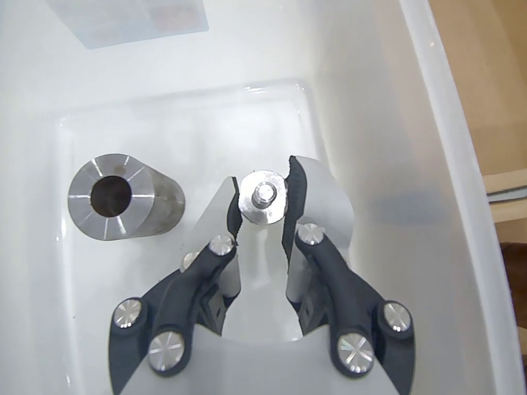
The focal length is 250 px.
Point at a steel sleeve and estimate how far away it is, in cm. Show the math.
Position in the image: (123, 202)
Edges: (121, 154), (129, 238)
Span in the image = sqrt((129 - 121)^2 + (238 - 154)^2) = 84 px
True span: about 3.6 cm
Distance = focal length * true span / span in the image = 250 * 3.6 / 84 = 10.7 cm
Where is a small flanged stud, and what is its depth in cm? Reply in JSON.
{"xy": [263, 198], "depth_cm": 11.4}
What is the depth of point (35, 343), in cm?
13.7
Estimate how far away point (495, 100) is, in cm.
18.1
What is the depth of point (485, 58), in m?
0.187
